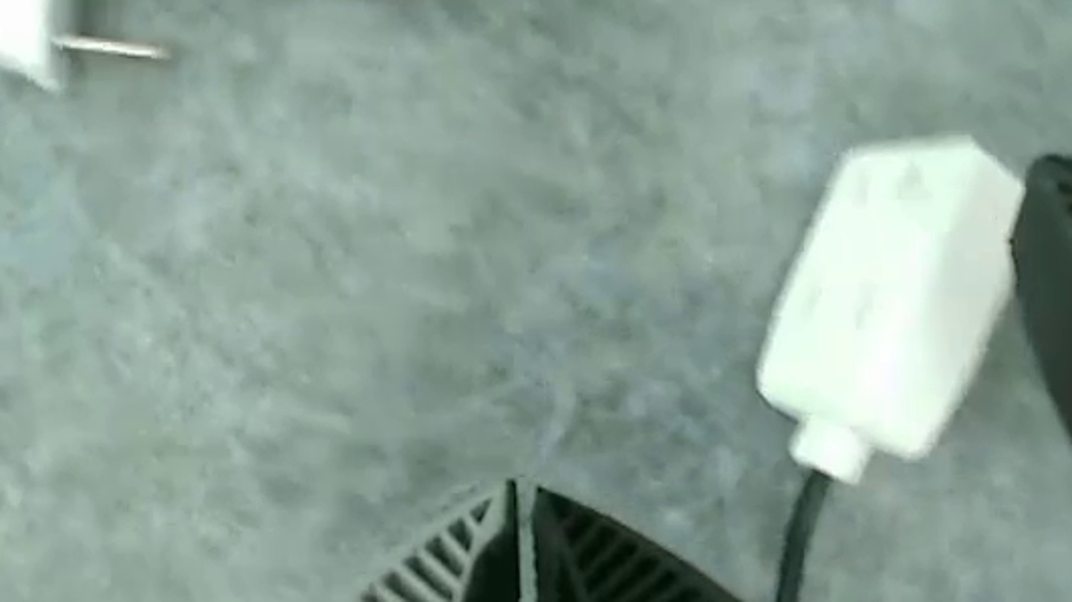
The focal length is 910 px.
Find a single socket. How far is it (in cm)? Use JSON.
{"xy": [893, 301], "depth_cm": 14.9}
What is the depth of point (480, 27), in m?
0.16
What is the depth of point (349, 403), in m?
0.15
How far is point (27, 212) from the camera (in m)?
0.14
